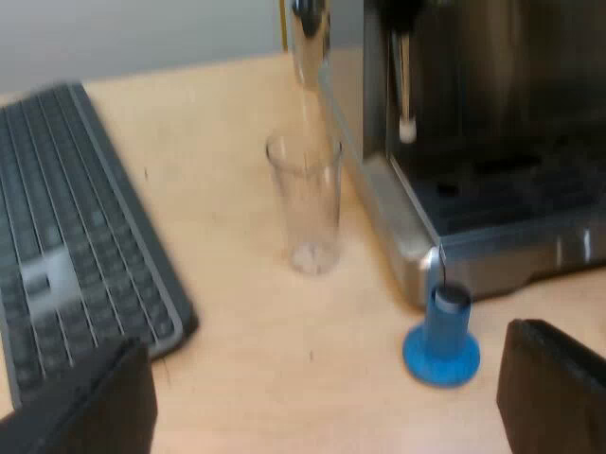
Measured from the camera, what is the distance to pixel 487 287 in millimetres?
405

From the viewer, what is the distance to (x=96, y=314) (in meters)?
0.424

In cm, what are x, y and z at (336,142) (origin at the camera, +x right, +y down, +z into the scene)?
(1.8, -6.8, 39.4)

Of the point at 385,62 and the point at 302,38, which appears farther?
the point at 302,38

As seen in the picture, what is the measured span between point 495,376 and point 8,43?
785 millimetres

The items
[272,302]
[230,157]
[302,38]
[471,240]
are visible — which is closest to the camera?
[471,240]

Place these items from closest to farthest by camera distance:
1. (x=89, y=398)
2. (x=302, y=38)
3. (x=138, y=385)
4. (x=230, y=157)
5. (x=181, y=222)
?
(x=89, y=398), (x=138, y=385), (x=181, y=222), (x=230, y=157), (x=302, y=38)

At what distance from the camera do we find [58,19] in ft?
2.688

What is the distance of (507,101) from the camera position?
0.466 meters

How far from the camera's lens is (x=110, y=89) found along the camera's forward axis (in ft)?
2.269

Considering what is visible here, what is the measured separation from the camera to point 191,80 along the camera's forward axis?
2.277 feet

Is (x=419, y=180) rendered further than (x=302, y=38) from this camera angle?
No

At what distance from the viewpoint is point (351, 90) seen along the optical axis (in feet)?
1.533

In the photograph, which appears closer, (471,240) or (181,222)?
(471,240)

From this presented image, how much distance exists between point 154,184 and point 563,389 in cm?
50.5

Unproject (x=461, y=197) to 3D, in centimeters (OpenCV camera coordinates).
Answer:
(11.2, -3.3, 42.8)

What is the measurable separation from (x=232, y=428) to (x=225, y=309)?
9.8 centimetres

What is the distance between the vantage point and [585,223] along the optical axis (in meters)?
0.404

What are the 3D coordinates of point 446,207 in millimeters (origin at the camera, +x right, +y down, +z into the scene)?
(99, -25, 420)

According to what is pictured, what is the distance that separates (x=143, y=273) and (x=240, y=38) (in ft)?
2.092

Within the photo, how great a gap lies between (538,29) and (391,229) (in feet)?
0.609

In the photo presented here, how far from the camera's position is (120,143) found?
0.608 m

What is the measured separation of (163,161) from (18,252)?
163mm
